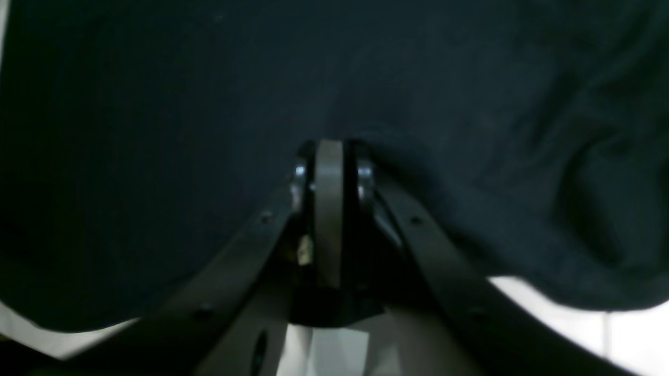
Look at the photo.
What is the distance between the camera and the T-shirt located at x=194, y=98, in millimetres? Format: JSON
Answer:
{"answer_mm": 267}
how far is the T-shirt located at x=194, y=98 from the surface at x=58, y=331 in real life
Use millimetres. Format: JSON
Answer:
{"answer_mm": 262}
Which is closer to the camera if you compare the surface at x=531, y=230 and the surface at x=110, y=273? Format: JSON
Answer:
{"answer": "surface at x=531, y=230"}
